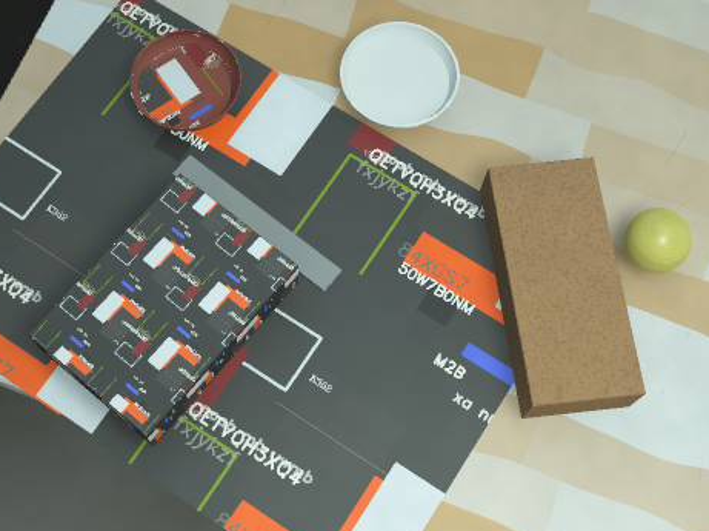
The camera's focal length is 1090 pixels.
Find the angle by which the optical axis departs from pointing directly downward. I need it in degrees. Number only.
20

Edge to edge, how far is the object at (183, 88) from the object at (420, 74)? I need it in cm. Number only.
9.1

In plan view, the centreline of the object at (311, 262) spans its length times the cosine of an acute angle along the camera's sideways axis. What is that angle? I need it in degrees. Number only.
38

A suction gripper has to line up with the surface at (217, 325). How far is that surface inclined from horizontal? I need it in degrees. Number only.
0

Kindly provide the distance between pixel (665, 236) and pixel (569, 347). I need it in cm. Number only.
12.7

